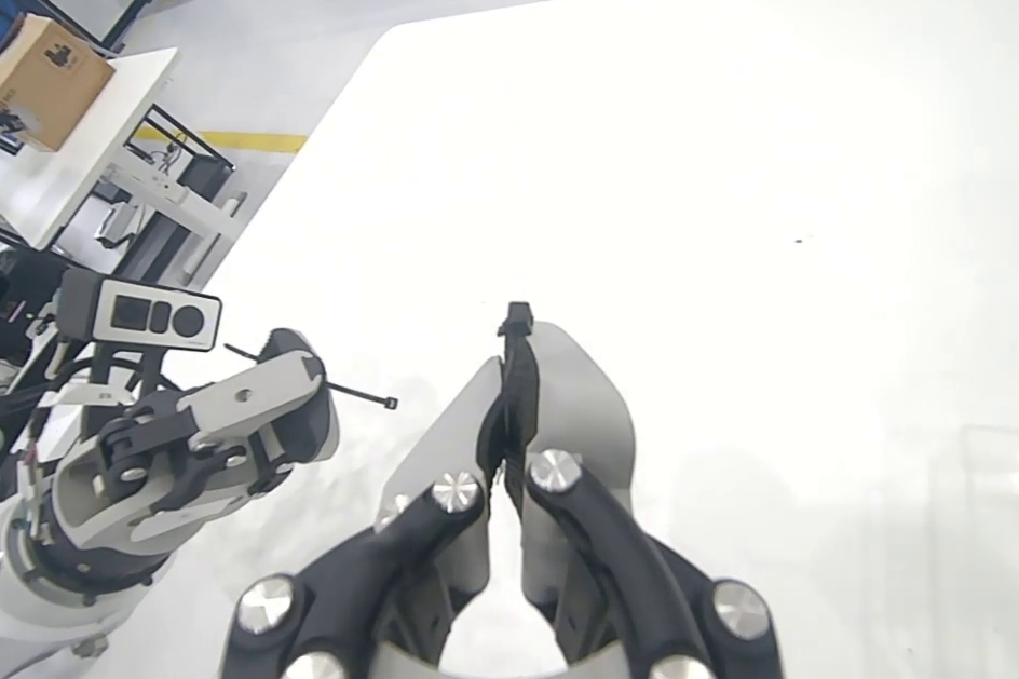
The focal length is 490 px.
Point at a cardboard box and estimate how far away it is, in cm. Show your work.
Position in the image: (37, 78)
Edge pixels: (15, 113), (72, 35)
Size in the image = sqrt((72 - 15)**2 + (113 - 35)**2) = 97 px
Physical size ~ 27.0 cm
Depth = focal length * physical size / size in the image = 490 * 27.0 / 97 = 136.4 cm
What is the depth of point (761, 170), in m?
0.299
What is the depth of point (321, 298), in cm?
44.7
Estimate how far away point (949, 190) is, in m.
0.245
